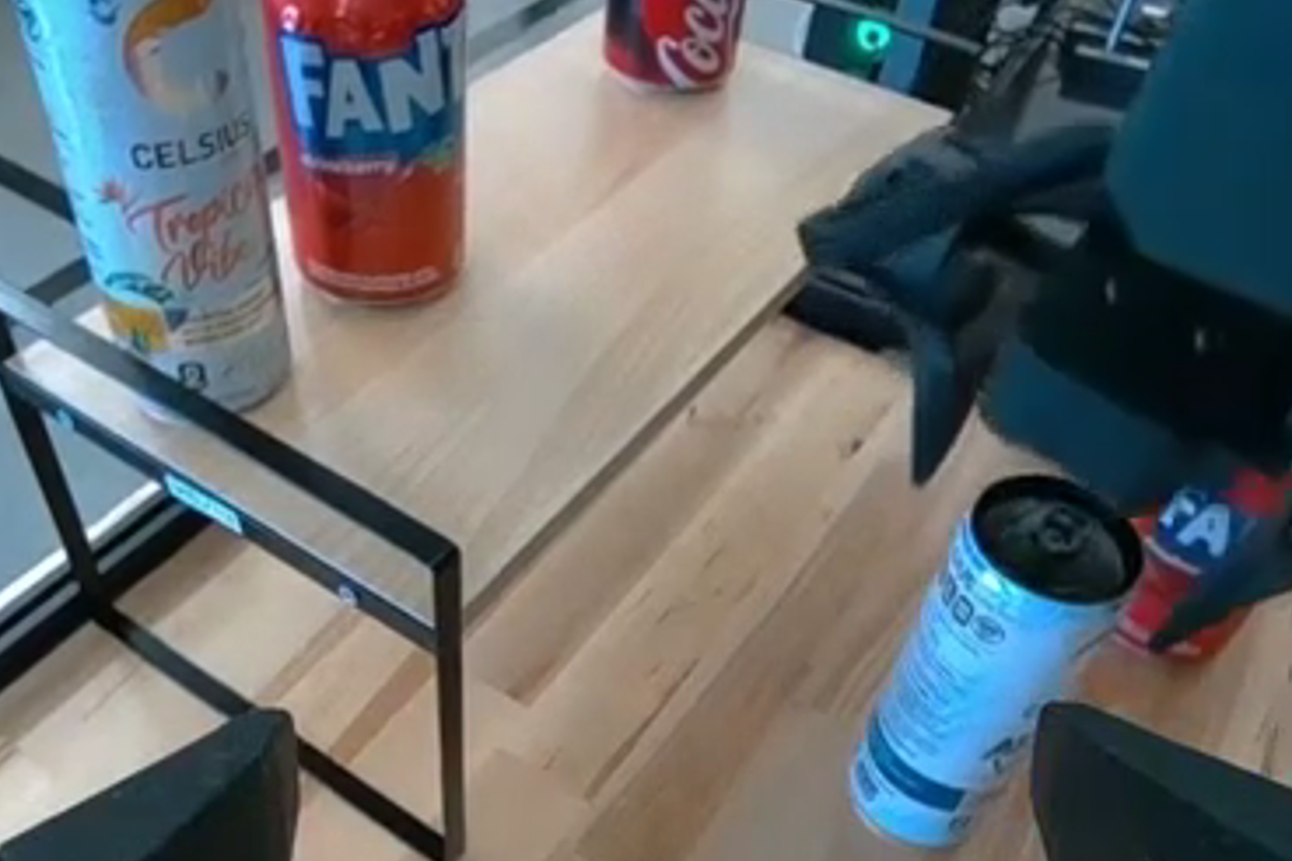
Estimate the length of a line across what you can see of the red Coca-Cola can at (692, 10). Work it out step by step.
True span ~ 6.3 cm
Opposite edges: (607, 10), (744, 10)
Span in pixels = 744 - 607 = 137 px
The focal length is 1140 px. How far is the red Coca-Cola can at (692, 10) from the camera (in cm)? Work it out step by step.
Depth = focal length * true span / span in pixels = 1140 * 6.3 / 137 = 52.4 cm
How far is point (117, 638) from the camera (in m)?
0.503
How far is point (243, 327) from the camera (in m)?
0.360
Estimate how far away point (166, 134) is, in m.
0.302
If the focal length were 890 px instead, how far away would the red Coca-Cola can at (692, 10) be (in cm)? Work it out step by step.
Depth = focal length * true span / span in pixels = 890 * 6.3 / 137 = 40.9 cm
